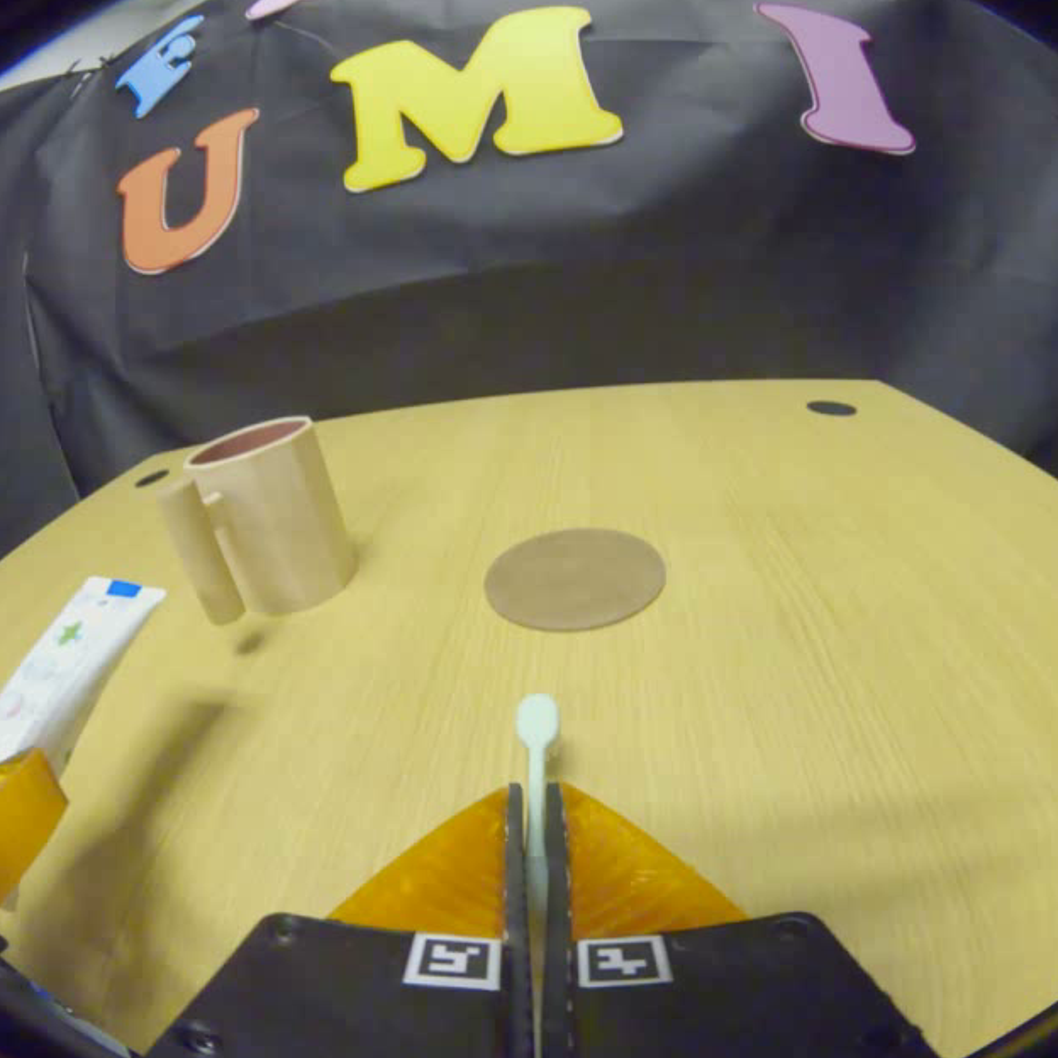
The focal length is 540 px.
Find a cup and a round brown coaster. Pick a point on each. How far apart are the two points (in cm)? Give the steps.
Cup: at (253, 507), depth ≈ 26.2 cm
Round brown coaster: at (570, 580), depth ≈ 29.0 cm
Difference across the image ≈ 17.6 cm
Depth difference = 29.0 - 26.2 = 2.8 cm
Straight-line distance = √(difference across the image² + depth difference²) = √(17.6² + 2.8²) = 17.8 cm
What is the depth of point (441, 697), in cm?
22.3
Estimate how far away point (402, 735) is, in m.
0.206
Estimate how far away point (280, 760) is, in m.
0.197
